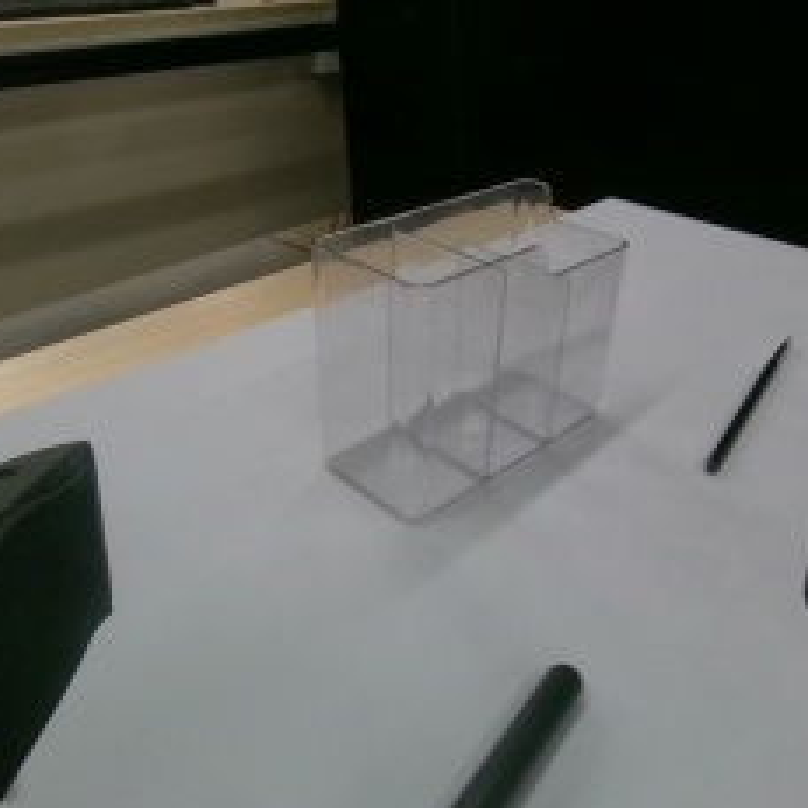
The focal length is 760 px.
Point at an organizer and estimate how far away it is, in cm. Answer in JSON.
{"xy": [466, 288], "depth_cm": 25.7}
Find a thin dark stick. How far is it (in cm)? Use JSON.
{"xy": [771, 369], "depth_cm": 39.5}
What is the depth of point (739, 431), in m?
0.351
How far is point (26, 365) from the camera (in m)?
0.448
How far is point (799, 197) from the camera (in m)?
0.896
